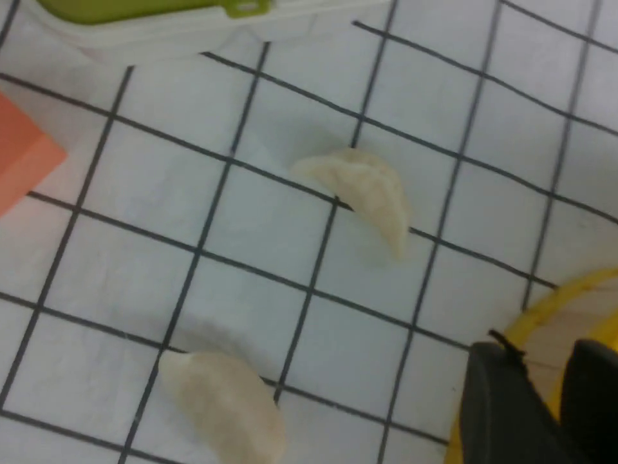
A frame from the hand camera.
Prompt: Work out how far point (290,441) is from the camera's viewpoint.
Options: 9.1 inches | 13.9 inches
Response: 9.1 inches

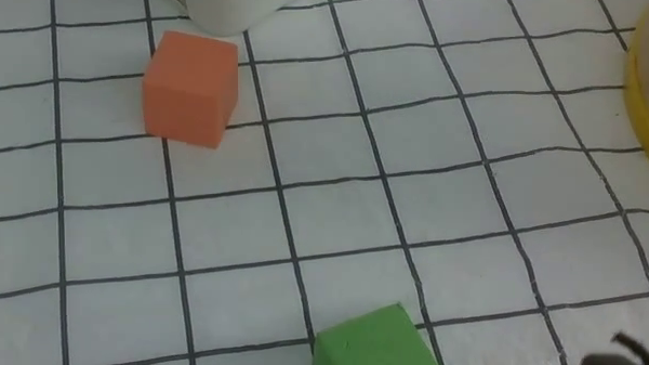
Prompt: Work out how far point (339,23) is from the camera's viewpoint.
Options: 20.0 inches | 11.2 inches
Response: 20.0 inches

